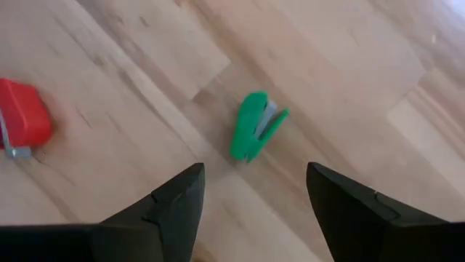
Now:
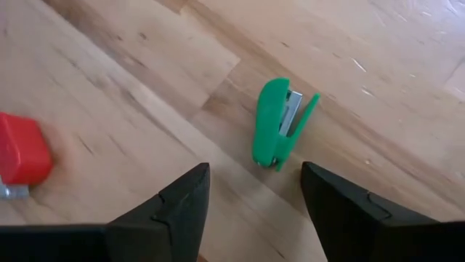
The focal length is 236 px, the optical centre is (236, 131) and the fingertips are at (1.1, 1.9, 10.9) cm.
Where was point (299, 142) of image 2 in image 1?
[267, 142]
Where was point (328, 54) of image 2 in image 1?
[306, 71]
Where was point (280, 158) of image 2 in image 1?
[251, 155]
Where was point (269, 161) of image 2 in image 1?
[242, 156]
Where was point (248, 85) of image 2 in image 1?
[234, 87]
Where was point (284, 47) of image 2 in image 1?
[270, 58]
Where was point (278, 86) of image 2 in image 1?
[258, 99]
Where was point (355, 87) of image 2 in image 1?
[323, 104]
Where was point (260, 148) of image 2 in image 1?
[237, 147]
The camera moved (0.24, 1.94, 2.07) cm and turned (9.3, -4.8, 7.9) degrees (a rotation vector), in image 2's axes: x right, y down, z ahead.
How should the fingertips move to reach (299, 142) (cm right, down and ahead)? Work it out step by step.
Match in image 1: (267, 142)
Lens distortion: small
Without the rotation = (267, 142) rotated by (-9.3, 4.8, -7.9) degrees = (292, 175)
Shift in y = 175 - 142 = 33 px
Pixels from centre = 175 - 131 = 44 px
Depth = (focal length × move down - pixels from centre × move ahead) / shift = (236 × 1.94 - 44 × 2.07) / 33 = (457.84 - 91.08) / 33 = 366.76 / 33 = 11.1 cm
Right of the camera = (x - centre x) × depth / focal length = (299 - 236) × 11.1 / 236 = 3.0 cm
Down from the camera = (y - centre y) × depth / focal length = (142 - 131) × 11.1 / 236 = 0.5 cm
Offset = (right, down, depth) - fingertips = (3.0, 0.5, 11.1) - (1.1, 1.9, 10.9) = (1.9, -1.4, 0.2) cm
Between the fingers? maybe
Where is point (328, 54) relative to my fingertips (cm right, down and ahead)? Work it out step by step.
Match in image 1: (306, 71)
Lens distortion: small
Without the rotation = (306, 71) rotated by (-9.3, 4.8, -7.9) degrees = (319, 99)
Shift in y = 99 - 54 = 45 px
Pixels from centre = 99 - 131 = -32 px
Depth = (focal length × move down - pixels from centre × move ahead) / shift = (236 × 1.94 - (-32) × 2.07) / 45 = (457.84 - (-66.24)) / 45 = 524.08 / 45 = 11.6 cm
Right of the camera = (x - centre x) × depth / focal length = (328 - 236) × 11.6 / 236 = 4.5 cm
Down from the camera = (y - centre y) × depth / focal length = (54 - 131) × 11.6 / 236 = -3.8 cm
Offset = (right, down, depth) - fingertips = (4.5, -3.8, 11.6) - (1.1, 1.9, 10.9) = (3.4, -5.7, 0.7) cm
Between the fingers? no
